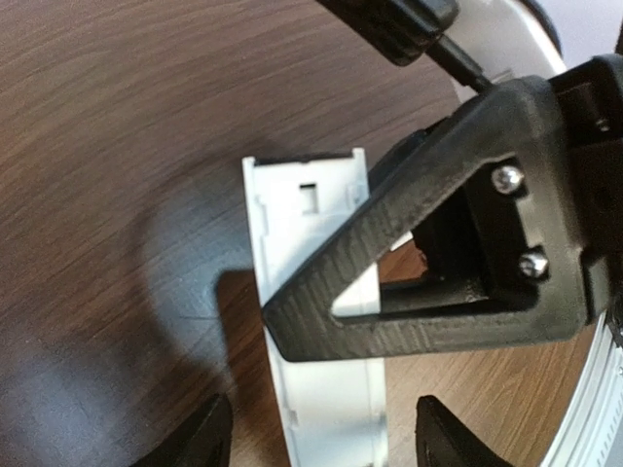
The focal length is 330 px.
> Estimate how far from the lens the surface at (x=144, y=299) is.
0.141 metres
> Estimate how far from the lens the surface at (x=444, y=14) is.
0.073 metres
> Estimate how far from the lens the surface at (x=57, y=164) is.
0.141 metres
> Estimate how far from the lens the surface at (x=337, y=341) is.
0.071 metres
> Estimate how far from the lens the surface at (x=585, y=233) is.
0.062 metres
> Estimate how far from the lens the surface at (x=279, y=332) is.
0.071 metres
